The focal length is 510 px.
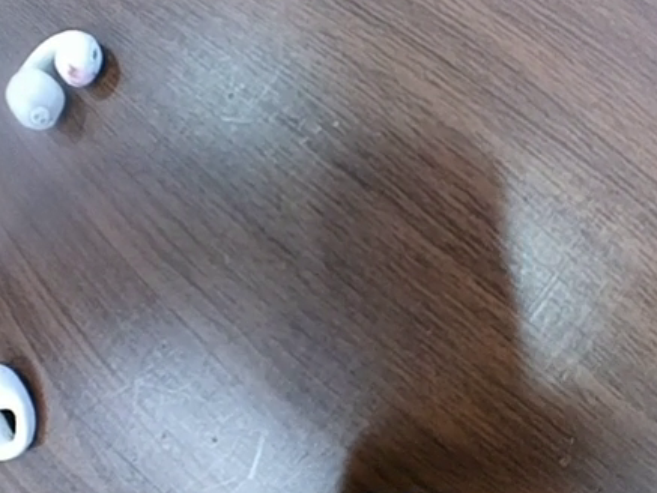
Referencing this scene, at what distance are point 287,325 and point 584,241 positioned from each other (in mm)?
62

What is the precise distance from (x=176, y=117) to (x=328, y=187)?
0.04 metres

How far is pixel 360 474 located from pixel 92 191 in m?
0.09

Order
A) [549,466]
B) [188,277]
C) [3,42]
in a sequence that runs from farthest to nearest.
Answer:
[3,42] → [188,277] → [549,466]

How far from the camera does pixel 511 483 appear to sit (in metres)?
0.09

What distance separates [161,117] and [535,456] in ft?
0.36

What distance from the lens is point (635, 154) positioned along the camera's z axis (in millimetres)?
87

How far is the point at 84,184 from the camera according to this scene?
0.390 ft

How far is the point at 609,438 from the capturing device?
0.284 feet

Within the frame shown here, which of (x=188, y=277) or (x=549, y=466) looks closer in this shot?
(x=549, y=466)

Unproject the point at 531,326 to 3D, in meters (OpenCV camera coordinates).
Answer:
(0.039, 0.015, 0.092)

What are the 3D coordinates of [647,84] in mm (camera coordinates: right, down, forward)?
(65, -33, 87)

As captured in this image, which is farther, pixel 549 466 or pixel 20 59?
pixel 20 59

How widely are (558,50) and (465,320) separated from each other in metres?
0.06

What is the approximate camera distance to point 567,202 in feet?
0.30

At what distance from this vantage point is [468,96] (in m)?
0.10

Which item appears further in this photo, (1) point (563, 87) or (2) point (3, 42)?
(2) point (3, 42)

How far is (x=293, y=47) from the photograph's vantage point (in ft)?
0.35

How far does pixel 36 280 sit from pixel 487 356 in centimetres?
11.4

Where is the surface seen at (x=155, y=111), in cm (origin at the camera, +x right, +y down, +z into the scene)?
(-4.1, -3.2, 11.4)

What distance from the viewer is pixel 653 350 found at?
3.35 inches

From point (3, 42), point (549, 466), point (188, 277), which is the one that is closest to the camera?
point (549, 466)

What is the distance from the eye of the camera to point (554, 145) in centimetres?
9.2
